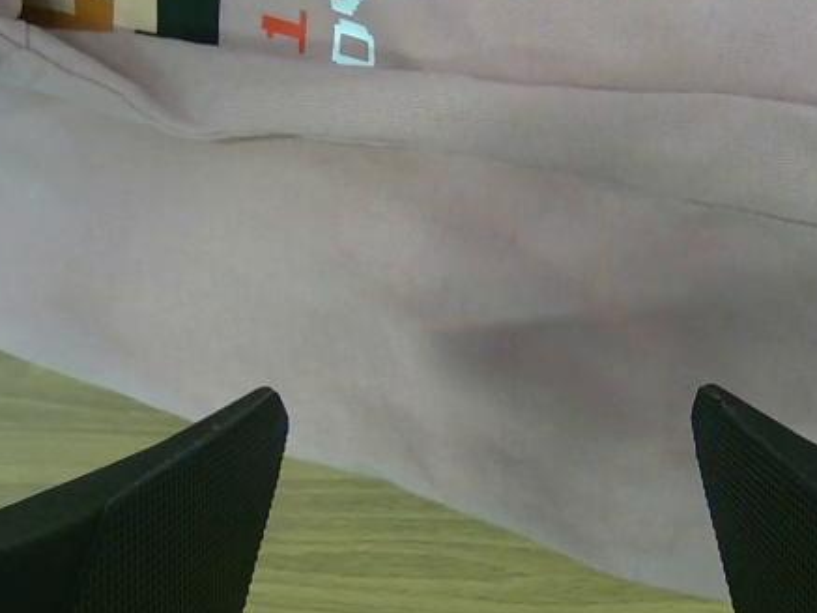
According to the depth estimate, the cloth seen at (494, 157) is 178 mm from the camera.
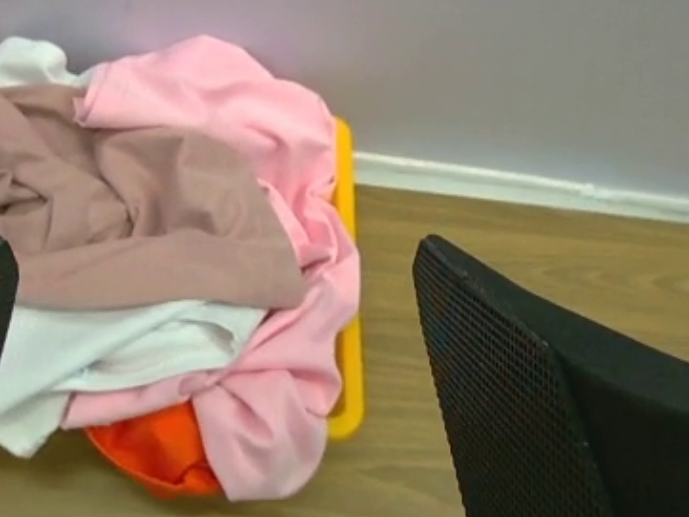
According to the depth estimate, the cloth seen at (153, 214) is 488 mm from the camera.
